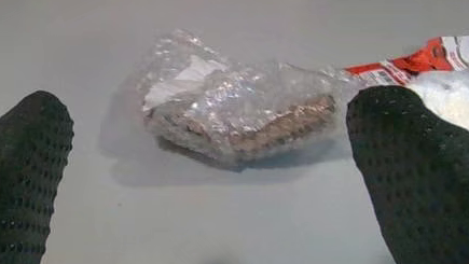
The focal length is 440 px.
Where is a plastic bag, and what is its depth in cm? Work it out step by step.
Position in the image: (228, 111)
Edge pixels: (137, 82), (334, 132)
Size in the image = √((334 − 137)² + (132 − 82)²) = 203 px
Actual size ≈ 11.6 cm
Distance = focal length × actual size / size in the image = 440 × 11.6 / 203 = 25.1 cm
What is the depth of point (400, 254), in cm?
7.9
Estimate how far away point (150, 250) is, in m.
0.200
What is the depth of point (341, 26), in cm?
41.5
